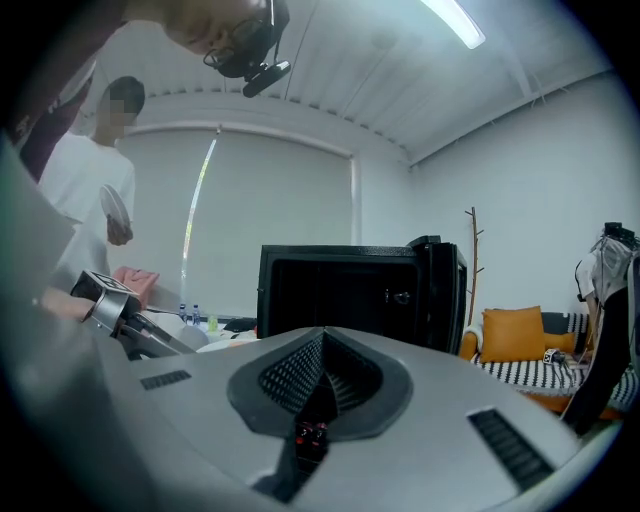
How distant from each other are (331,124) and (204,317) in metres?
2.542

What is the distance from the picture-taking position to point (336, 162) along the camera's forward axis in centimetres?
180.3

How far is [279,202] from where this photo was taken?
58.54 inches

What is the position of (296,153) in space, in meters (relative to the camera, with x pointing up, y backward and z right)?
(1.200, -1.601, -0.335)

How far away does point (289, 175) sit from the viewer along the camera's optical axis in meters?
1.551

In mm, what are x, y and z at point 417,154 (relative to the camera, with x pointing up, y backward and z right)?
(1532, -1867, 1435)

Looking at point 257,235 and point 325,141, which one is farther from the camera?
point 325,141

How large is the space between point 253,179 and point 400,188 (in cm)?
191.0

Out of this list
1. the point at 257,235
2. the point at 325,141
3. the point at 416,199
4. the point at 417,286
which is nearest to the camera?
the point at 417,286

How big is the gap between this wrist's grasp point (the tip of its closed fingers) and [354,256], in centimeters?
20.0

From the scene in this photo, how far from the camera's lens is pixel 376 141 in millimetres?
1794

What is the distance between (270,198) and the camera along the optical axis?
145.5 cm

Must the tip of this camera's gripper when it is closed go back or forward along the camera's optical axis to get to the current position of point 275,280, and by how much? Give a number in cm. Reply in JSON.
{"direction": "forward", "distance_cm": 23.6}

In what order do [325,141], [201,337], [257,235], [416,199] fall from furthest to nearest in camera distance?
1. [416,199]
2. [325,141]
3. [257,235]
4. [201,337]

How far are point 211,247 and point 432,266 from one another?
158.0 cm

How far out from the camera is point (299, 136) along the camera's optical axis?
152.8 cm

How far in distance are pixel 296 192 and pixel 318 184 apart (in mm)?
295

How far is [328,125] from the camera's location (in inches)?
60.40

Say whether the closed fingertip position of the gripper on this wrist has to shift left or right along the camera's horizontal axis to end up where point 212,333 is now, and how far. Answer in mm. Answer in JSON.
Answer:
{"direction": "left", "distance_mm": 930}

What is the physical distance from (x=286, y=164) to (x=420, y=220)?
6.354 feet

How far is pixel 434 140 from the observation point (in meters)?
1.589

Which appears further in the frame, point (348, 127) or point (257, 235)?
point (348, 127)

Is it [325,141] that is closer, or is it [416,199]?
[325,141]

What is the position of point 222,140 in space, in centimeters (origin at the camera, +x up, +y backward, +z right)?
(129.0, -128.5, -116.1)

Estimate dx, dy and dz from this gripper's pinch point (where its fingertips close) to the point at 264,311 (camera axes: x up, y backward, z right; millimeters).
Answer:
(-82, -219, -132)

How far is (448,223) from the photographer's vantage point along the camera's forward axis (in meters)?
1.555

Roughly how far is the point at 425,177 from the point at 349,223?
142.8 centimetres
